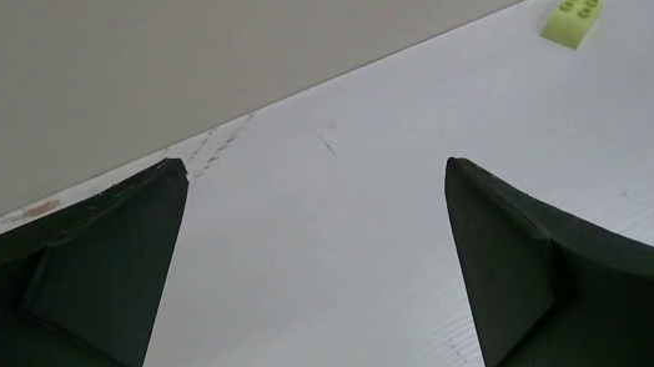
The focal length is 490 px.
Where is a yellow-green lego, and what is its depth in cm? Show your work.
Pixel: (572, 20)
Endpoints: (556, 8), (590, 29)
Size in the image = √((590 − 556)² + (29 − 8)²) = 40 px
Real size ≈ 3.4 cm
Distance = focal length × real size ÷ size in the image = 490 × 3.4 ÷ 40 = 41.6 cm
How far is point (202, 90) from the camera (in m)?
0.385
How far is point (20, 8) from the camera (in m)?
0.278
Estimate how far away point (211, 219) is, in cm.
37.2
